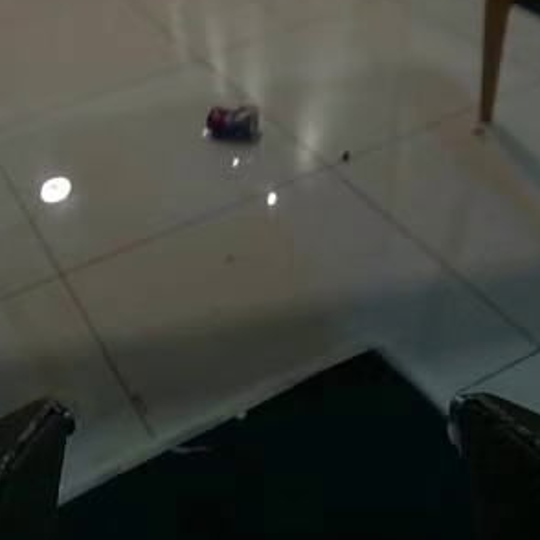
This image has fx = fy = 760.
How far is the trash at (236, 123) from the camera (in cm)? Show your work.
Physical span ≈ 10.6 cm
Edges: (206, 123), (259, 123)
Span in the image = 259 − 206 = 53 px
Distance = focal length × physical span / span in the image = 760 × 10.6 / 53 = 152.0 cm
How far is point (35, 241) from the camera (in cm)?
133.5
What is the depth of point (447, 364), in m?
1.060
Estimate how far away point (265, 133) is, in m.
1.501
